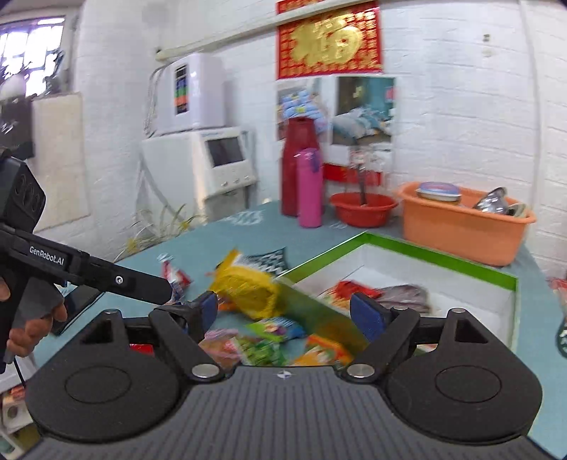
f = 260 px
Question: Camera distance of the orange tub at (460, 226)? I need it in centimetres.
Answer: 42.2

Question: Work out how far the red bowl at (363, 209) is from the camera's viewpoint. I need it in centimetres.
Answer: 61.4

Question: Give the depth of the point at (142, 39) relative to the camera. I need it in centimetres.
Answer: 85.8

Question: Work out how far the orange tub at (460, 226) is from the point at (226, 183). I need it in centimetres.
Answer: 68.9

Question: What's the z-distance of the yellow bag at (248, 290) from the camera? I need it in centimetres.
Answer: 31.0

Question: Tell me the distance from the viewpoint to the point at (226, 183). I need it in centimetres.
Answer: 84.5

Question: Between the point at (501, 218) and the point at (244, 86), which is nearer the lens?
Answer: point at (501, 218)

